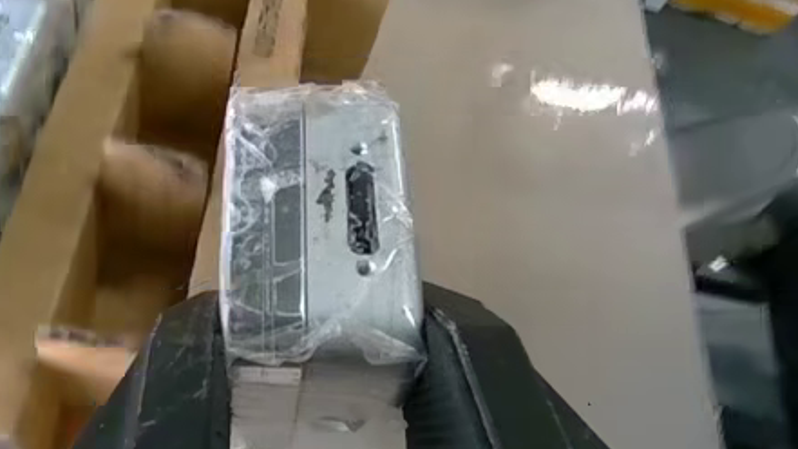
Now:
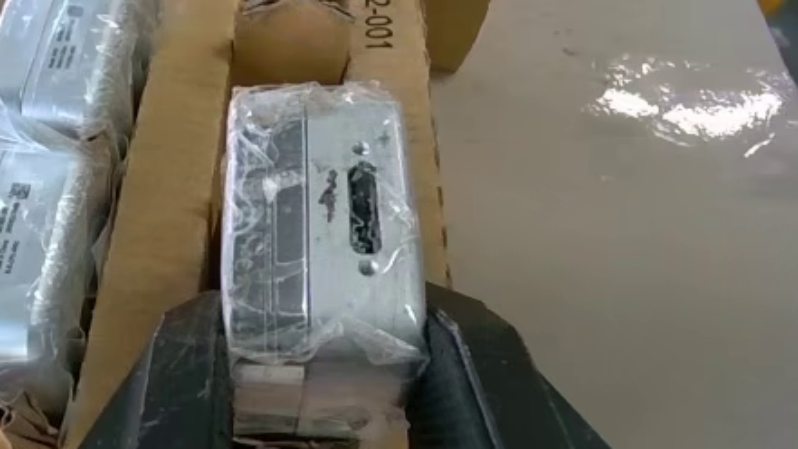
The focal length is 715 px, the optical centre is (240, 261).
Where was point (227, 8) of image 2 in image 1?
[141, 18]
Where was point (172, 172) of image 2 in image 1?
[71, 150]
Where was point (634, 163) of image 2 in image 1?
[495, 166]
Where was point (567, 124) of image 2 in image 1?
[443, 129]
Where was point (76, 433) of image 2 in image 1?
out of view
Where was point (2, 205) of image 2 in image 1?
out of view
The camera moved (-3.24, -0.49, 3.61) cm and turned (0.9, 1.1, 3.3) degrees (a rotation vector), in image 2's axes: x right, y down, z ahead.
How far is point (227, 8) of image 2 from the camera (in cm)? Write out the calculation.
Match in image 1: (141, 18)
Lens distortion: small
Without the rotation = (141, 18) rotated by (-0.9, -1.1, -3.3) degrees = (114, 36)
Disparity in x = 114 - 227 = -113 px
Pixels from centre = 114 - 240 = -126 px
Depth = (focal length * move right - pixels from centre * move ahead) / disparity = (715 * (-3.24) - (-126) * 3.61) / (-113) = (-2316.6 - (-454.86)) / (-113) = -1861.74 / (-113) = 16.5 cm
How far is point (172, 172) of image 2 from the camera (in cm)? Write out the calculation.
Match in image 1: (71, 150)
Lens distortion: small
Without the rotation = (71, 150) rotated by (-0.9, -1.1, -3.3) degrees = (51, 171)
Disparity in x = 51 - 172 = -121 px
Pixels from centre = 51 - 240 = -189 px
Depth = (focal length * move right - pixels from centre * move ahead) / disparity = (715 * (-3.24) - (-189) * 3.61) / (-121) = (-2316.6 - (-682.29)) / (-121) = -1634.31 / (-121) = 13.5 cm
